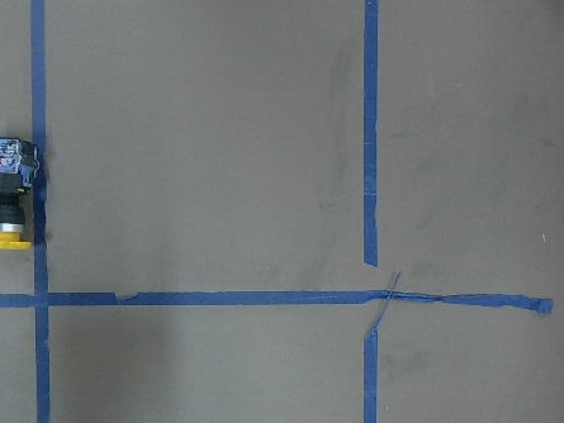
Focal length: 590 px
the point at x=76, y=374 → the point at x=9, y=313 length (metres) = 0.067
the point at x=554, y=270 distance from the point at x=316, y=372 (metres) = 0.192
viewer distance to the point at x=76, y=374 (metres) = 0.438
